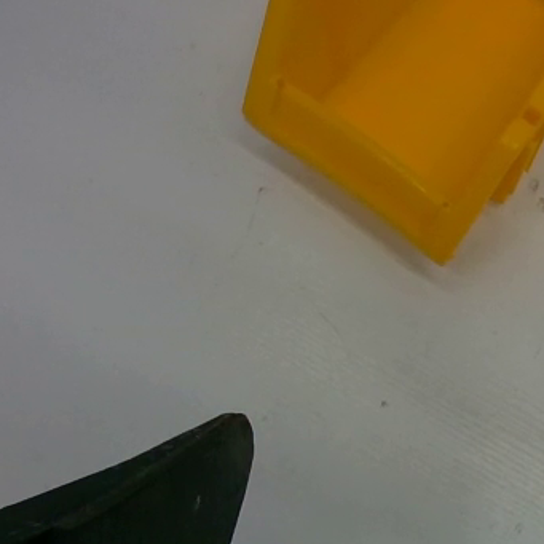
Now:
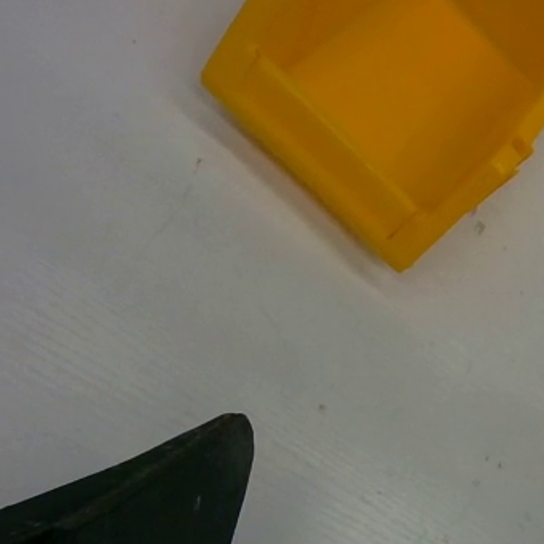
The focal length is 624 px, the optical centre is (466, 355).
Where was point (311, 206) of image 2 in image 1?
[365, 213]
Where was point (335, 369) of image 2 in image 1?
[396, 367]
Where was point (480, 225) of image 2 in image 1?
out of view
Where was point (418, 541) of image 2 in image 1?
[488, 532]
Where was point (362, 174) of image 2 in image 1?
[389, 176]
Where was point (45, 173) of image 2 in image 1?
[140, 225]
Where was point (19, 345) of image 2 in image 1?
[130, 372]
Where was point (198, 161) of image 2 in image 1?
[260, 191]
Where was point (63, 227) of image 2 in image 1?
[155, 269]
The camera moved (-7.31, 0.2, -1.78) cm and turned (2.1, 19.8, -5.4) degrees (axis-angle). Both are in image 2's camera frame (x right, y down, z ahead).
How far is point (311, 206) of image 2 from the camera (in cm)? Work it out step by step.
Same point in image 1: (365, 213)
Lens distortion: small
With the camera's turn undone = (365, 213) rotated by (-2.1, -19.8, 5.4) degrees = (138, 200)
Parallax in x = 138 - 311 = -173 px
Pixels from centre = 138 - 466 = -328 px
Depth = (focal length · move right - pixels from centre · move ahead) / parallax = (624 · (-7.31) - (-328) · (-1.78)) / (-173) = (-4561.44 - 583.84) / (-173) = -5145.28 / (-173) = 29.7 cm
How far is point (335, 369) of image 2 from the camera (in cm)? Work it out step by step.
Same point in image 1: (396, 367)
Lens distortion: small
With the camera's turn undone = (396, 367) rotated by (-2.1, -19.8, 5.4) degrees = (157, 374)
Parallax in x = 157 - 335 = -178 px
Pixels from centre = 157 - 466 = -309 px
Depth = (focal length · move right - pixels from centre · move ahead) / parallax = (624 · (-7.31) - (-309) · (-1.78)) / (-178) = (-4561.44 - 550.02) / (-178) = -5111.46 / (-178) = 28.7 cm
